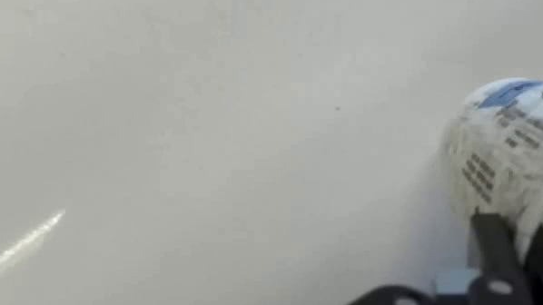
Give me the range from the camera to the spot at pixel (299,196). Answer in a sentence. The camera depth at the spot at pixel (299,196) is 0.289 m.
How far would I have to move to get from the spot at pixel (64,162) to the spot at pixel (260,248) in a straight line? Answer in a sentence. From the spot at pixel (64,162) to the spot at pixel (260,248) it is 0.084 m.
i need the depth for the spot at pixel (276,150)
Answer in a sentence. The estimated depth of the spot at pixel (276,150) from the camera is 0.283 m.
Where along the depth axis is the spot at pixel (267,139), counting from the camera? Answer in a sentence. The estimated depth of the spot at pixel (267,139) from the camera is 0.282 m.
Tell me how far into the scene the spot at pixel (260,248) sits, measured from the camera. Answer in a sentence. Looking through the camera, the spot at pixel (260,248) is about 0.292 m away.
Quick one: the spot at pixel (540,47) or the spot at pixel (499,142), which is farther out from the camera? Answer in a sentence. Comparing the spot at pixel (499,142) with the spot at pixel (540,47), the object at greater depth is the spot at pixel (540,47).
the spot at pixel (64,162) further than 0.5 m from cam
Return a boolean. False
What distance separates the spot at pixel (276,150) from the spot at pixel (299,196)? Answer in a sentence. Measured point to point, the spot at pixel (276,150) and the spot at pixel (299,196) are 0.023 m apart.
